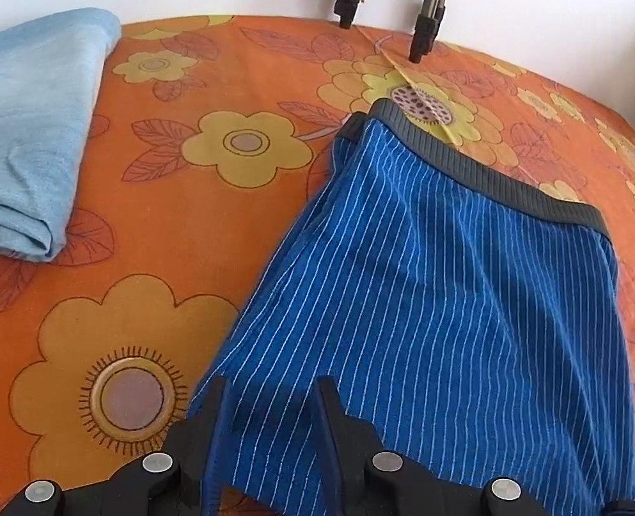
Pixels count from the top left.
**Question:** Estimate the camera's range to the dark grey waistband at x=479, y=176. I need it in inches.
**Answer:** about 8.8 inches

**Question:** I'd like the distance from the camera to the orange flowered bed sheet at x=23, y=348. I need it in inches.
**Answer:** about 5.0 inches

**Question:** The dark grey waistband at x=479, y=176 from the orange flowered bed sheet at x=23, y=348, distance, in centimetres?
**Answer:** about 25.7 centimetres

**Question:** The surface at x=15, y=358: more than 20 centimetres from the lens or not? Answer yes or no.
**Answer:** no

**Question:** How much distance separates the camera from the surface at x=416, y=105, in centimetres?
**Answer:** about 29.8 centimetres

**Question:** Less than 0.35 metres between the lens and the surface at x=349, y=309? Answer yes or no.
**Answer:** yes

